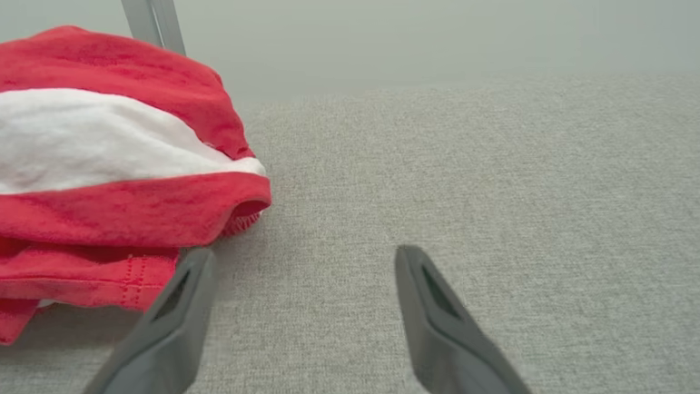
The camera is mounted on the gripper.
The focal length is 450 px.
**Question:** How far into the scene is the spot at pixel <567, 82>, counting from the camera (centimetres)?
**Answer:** Maybe 39.8 centimetres.

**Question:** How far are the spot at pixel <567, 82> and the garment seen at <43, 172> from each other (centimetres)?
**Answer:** Best guess: 38.9 centimetres.

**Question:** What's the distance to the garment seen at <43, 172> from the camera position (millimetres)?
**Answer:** The depth is 152 millimetres.

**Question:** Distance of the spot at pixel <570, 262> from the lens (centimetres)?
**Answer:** Its depth is about 21.8 centimetres.

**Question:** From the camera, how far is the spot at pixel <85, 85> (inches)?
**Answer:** Looks like 6.4 inches.

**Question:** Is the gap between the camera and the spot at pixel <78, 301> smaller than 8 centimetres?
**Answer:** no

